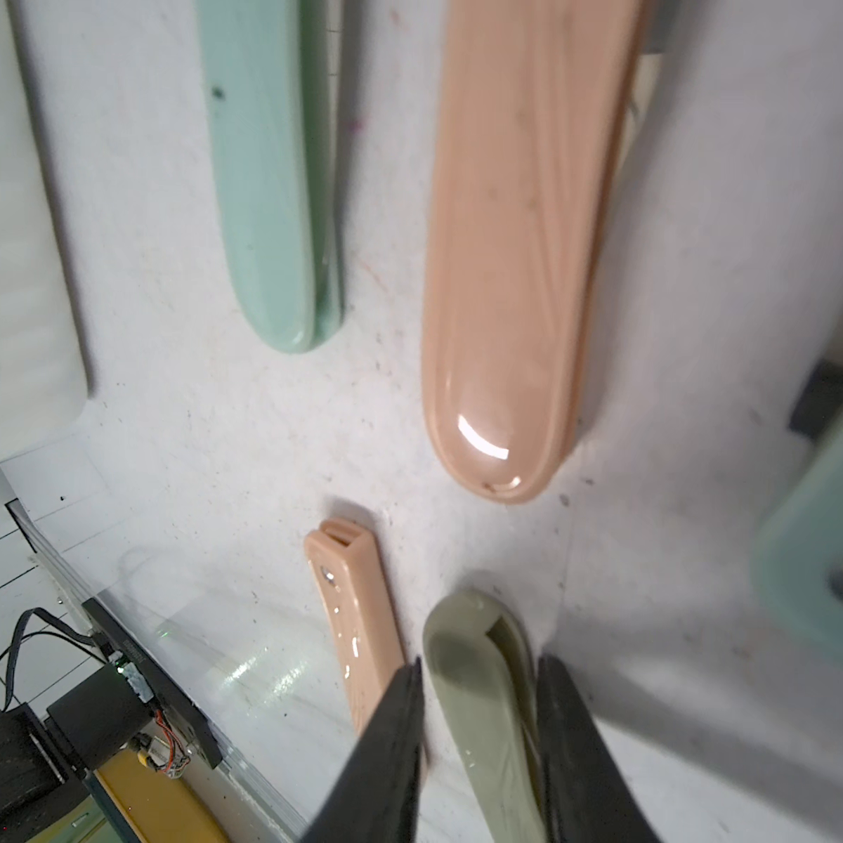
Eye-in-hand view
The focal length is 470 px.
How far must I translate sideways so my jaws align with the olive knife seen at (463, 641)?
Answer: left 0.3cm
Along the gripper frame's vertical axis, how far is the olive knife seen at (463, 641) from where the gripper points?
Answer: up 1.2cm
